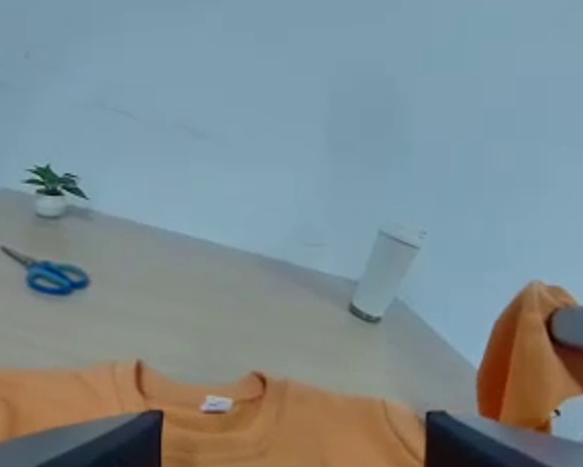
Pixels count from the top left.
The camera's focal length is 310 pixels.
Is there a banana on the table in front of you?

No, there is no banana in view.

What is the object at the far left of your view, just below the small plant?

Blue-handled scissors

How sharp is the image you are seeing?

Slightly soft and blurry

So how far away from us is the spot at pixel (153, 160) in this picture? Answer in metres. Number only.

0.615

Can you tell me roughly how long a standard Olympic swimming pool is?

A standard Olympic swimming pool is 50 metres long.

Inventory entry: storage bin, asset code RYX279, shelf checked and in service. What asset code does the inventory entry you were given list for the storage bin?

RYX279

